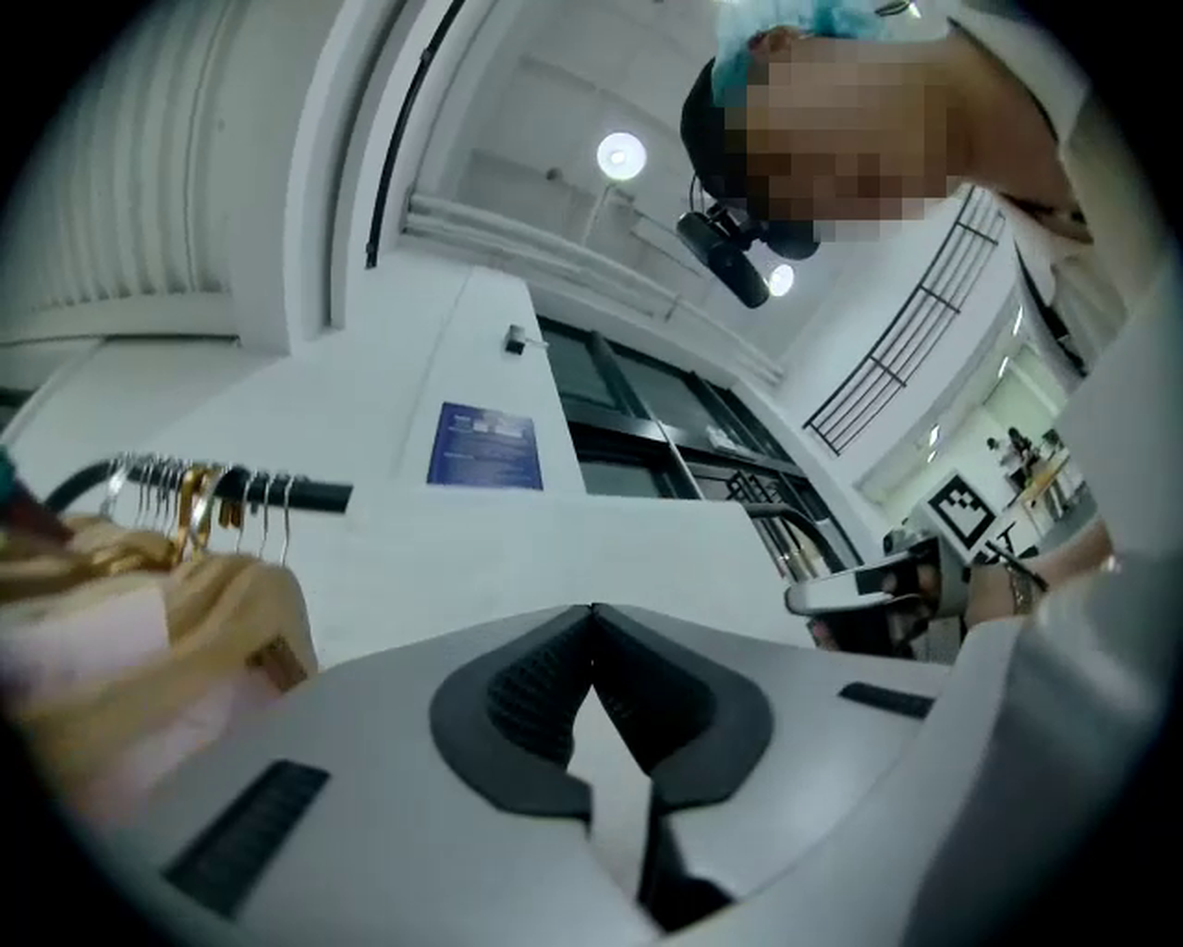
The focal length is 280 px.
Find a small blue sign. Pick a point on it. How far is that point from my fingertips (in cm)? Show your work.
Where the fingertips would meet: at (607, 595), depth ≈ 11.0 cm
Small blue sign: at (485, 446), depth ≈ 76.5 cm
Ahead = object depth − fingertip depth = 76.5 − 11.0 = 65.5 cm
Right of the fingertips ≈ -30.0 cm
Down from the fingertips ≈ -11.1 cm
Straight-line distance = √(ahead² + right² + down²) = √(65.5² + (-30.0)² + (-11.1)²) = 72.9 cm
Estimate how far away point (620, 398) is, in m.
2.389
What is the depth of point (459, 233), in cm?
217.3
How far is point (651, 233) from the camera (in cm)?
294.0
